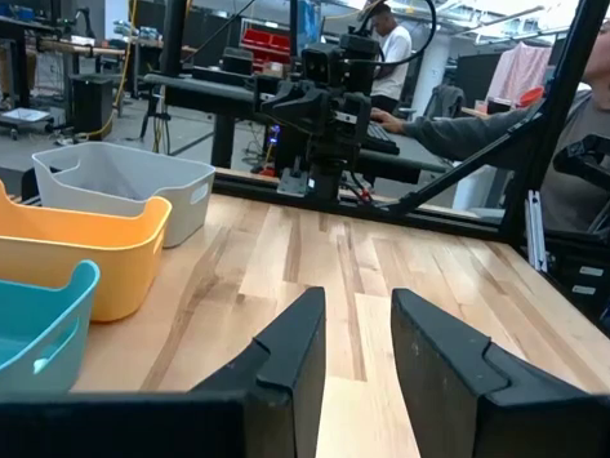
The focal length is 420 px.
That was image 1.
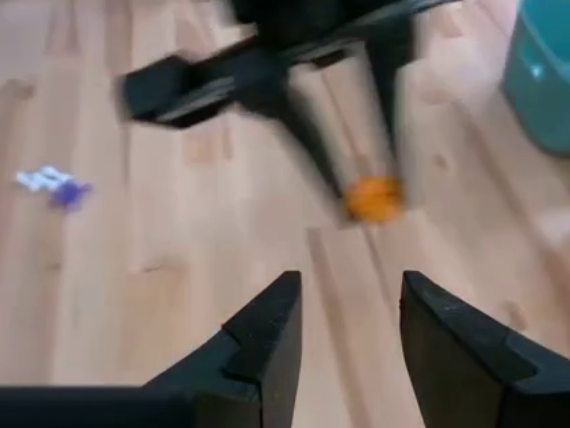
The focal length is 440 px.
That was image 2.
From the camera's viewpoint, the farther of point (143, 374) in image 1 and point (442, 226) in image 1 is point (442, 226) in image 1.
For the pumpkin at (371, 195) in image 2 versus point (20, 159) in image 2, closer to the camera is the pumpkin at (371, 195) in image 2.
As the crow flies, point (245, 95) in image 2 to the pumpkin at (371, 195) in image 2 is 6.9 cm.
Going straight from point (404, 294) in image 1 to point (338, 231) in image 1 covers 57.9 cm.
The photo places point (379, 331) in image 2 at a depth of 28.8 cm.
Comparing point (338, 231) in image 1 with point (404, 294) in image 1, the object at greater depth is point (338, 231) in image 1.
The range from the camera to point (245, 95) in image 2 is 18.7 cm.
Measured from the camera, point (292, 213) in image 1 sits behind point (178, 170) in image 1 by 10.9 cm.
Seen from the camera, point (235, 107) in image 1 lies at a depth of 106.2 cm.
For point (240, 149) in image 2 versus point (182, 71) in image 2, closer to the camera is point (182, 71) in image 2.
